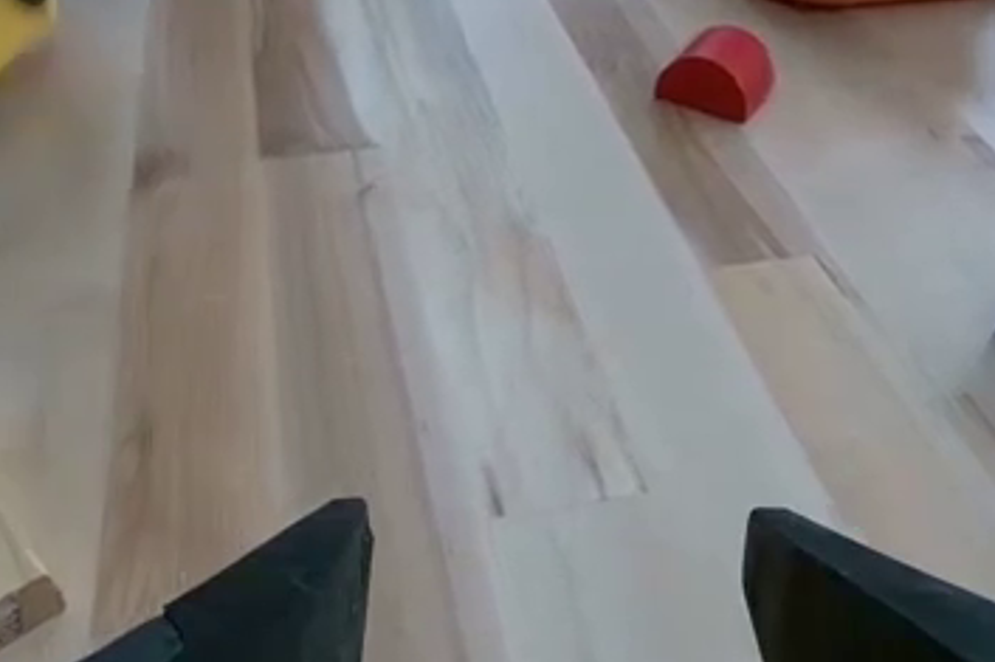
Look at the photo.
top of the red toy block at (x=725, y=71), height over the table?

~2 centimetres

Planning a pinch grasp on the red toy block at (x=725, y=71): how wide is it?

~4 centimetres

